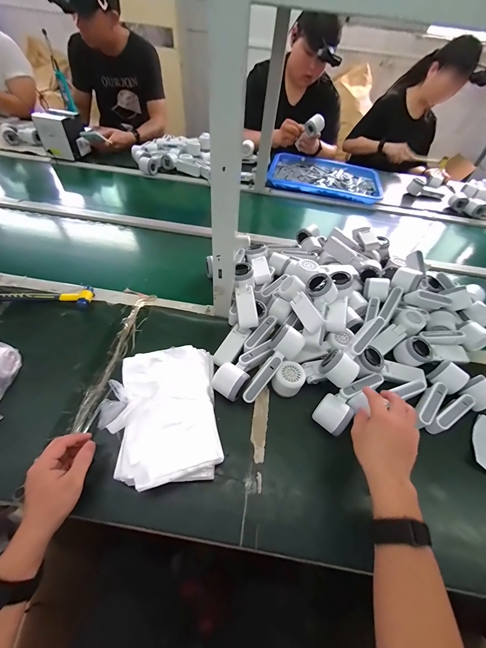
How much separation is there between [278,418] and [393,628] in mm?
281

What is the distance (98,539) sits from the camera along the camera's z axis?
21.85 inches

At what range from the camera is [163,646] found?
1.408ft

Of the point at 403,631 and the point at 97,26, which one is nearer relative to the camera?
the point at 403,631

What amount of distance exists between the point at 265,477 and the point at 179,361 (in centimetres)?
25.1

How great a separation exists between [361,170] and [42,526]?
1526 millimetres

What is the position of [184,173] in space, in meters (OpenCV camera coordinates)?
(-0.251, -0.647, 1.132)

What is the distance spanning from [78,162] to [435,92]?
1.697 m

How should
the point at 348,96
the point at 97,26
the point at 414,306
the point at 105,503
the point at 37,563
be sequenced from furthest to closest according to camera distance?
the point at 348,96 > the point at 97,26 > the point at 414,306 > the point at 105,503 > the point at 37,563

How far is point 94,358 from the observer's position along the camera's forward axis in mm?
547

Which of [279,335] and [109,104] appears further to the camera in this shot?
[109,104]

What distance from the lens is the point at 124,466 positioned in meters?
0.382

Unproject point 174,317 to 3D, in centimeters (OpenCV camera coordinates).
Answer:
(-15.6, -1.5, 59.8)

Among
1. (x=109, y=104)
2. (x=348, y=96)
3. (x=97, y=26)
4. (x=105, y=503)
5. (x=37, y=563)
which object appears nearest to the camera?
(x=37, y=563)

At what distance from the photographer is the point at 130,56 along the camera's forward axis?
1227 millimetres

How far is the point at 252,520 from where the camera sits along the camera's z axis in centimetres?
40.0

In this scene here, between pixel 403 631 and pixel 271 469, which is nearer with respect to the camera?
pixel 403 631

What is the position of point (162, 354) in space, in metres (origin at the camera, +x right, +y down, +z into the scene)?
(-0.155, 0.058, 0.505)

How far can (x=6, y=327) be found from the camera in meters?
0.588

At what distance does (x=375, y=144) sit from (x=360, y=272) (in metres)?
1.083

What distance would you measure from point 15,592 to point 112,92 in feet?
5.881

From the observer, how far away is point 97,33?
1054 mm

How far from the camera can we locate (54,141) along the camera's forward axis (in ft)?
3.422
